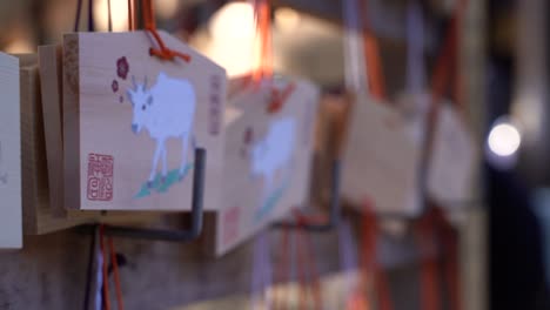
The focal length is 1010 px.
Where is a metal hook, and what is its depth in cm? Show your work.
Position in the image: (173, 233)
Edges: (140, 238), (206, 160)
Size in the image = sqrt((206 - 140)**2 + (238 - 160)**2) = 102 px
True size ~ 5.3 cm
Distance from the camera = focal length * true size / size in the image = 1010 * 5.3 / 102 = 52.5 cm
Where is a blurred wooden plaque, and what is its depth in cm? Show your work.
Position in the image: (266, 159)
Edges: (223, 253), (289, 79)
Size in the image = sqrt((289 - 223)**2 + (253 - 79)**2) = 186 px
True size ~ 11.5 cm
Distance from the camera = focal length * true size / size in the image = 1010 * 11.5 / 186 = 62.4 cm
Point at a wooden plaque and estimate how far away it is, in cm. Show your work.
Position in the image: (139, 123)
Edges: (111, 34), (165, 208)
Size in the image = sqrt((165 - 111)**2 + (208 - 34)**2) = 182 px
True size ~ 8.8 cm
Distance from the camera = focal length * true size / size in the image = 1010 * 8.8 / 182 = 48.8 cm
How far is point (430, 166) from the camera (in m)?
0.822
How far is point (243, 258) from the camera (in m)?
0.681
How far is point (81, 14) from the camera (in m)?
0.532
